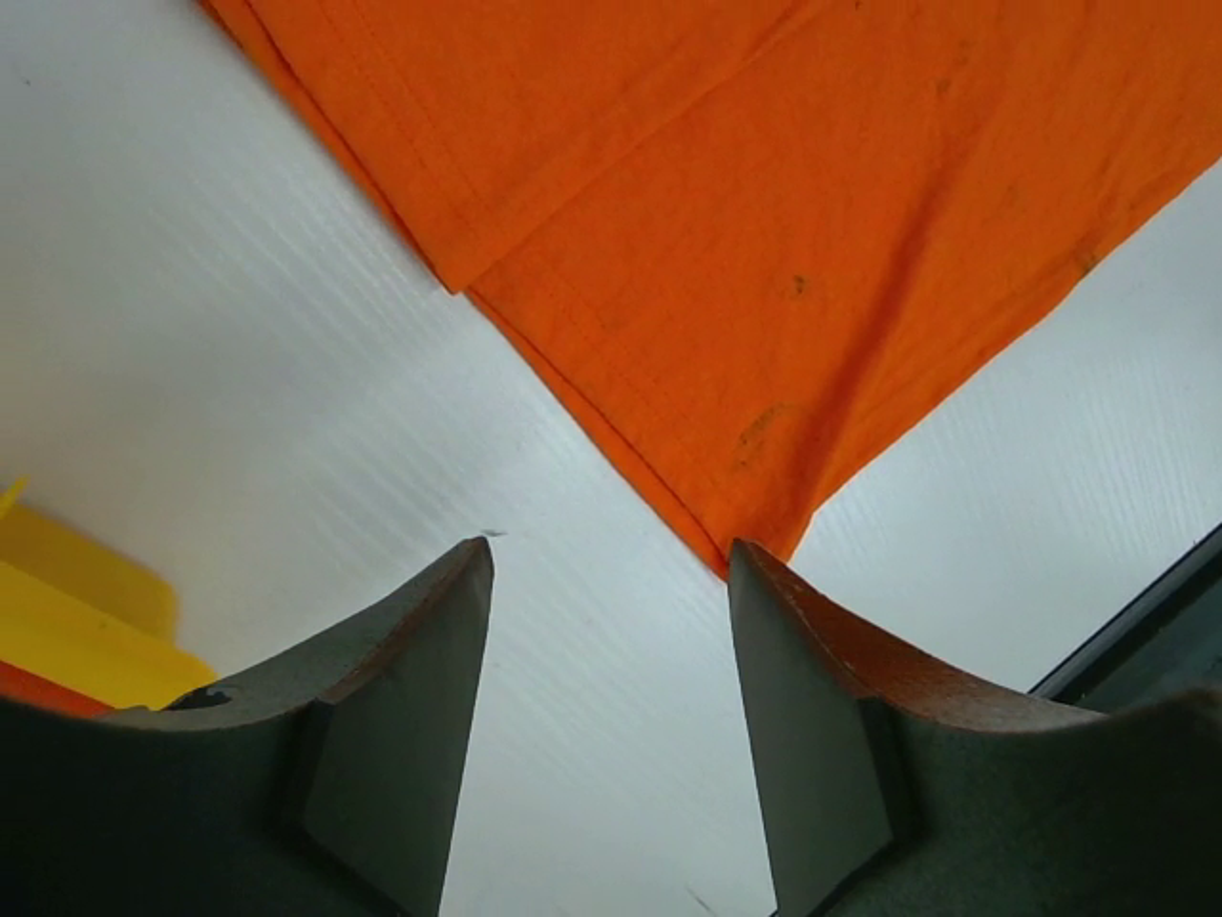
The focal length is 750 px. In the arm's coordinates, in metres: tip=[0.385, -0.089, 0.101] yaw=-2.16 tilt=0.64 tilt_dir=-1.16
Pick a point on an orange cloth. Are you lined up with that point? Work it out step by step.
Orange cloth: at (757, 224)
Where the gripper would land if lowered vertically: (505, 435)
Gap right in the picture ≈ 0.079 m
Gap up in the picture ≈ 0.059 m
Picture right, in the arm's axes = (cos(yaw), sin(yaw)) = (cos(-2.16), sin(-2.16)) = (-0.556, -0.831)
Picture up, in the arm's axes = (-sin(yaw), cos(yaw)) = (0.831, -0.556)
Move = gap right × picture right + gap up × picture up = 0.079 × (-0.556, -0.831) + 0.059 × (0.831, -0.556) = (0.005, -0.098) m
Goal = tip + move = (0.385, -0.089) + (0.005, -0.098) = (0.390, -0.187) m
Length of the move = √(0.005² + (-0.098)²) = 0.098 m
Lined up (within 0.02 m)? 0.098 ≥ 0.02, so no
